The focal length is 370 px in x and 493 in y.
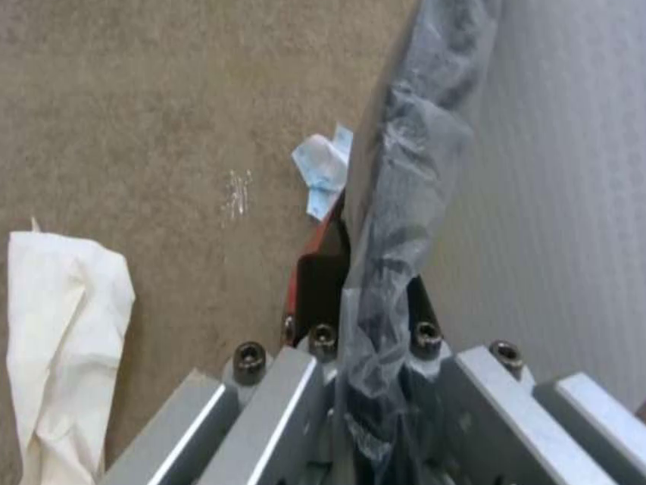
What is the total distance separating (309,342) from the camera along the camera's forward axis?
10.3 cm

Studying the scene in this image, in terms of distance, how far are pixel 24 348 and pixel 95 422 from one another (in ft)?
0.21

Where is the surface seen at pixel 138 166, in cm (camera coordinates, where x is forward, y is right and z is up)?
(38.8, -19.5, 6.0)

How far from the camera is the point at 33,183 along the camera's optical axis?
1.174ft

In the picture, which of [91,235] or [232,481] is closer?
[232,481]

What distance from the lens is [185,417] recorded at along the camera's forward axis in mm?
76

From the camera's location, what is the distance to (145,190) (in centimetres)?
38.0

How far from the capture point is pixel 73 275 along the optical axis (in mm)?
292

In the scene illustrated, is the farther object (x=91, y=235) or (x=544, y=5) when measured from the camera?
(x=91, y=235)

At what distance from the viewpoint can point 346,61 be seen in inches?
20.10

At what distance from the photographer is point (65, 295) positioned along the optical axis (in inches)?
11.17

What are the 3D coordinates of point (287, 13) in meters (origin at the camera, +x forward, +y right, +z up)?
(0.522, -0.050, 0.242)

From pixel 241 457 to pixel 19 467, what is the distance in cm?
31.6

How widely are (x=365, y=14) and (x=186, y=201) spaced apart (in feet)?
1.14

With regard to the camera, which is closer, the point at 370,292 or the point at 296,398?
the point at 296,398

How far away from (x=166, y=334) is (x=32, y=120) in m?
0.23

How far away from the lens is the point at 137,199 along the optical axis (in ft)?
1.23
